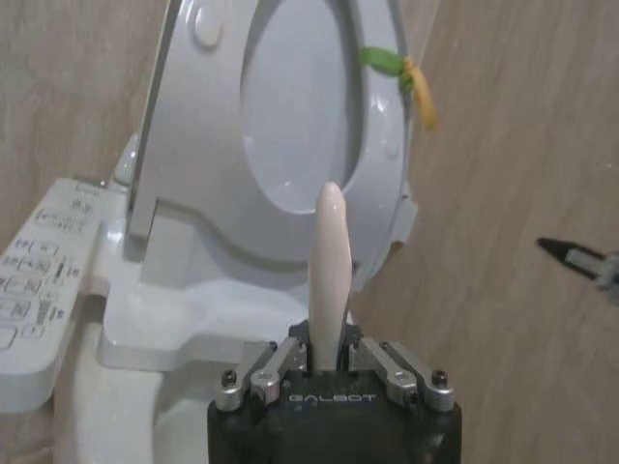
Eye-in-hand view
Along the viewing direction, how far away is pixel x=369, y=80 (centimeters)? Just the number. 48.7
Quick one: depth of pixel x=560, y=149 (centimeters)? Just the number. 59.5
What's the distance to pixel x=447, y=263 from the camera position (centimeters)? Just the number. 75.4
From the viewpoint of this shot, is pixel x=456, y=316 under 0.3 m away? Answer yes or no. no
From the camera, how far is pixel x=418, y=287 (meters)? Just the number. 0.814
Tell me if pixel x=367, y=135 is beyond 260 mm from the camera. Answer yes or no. yes
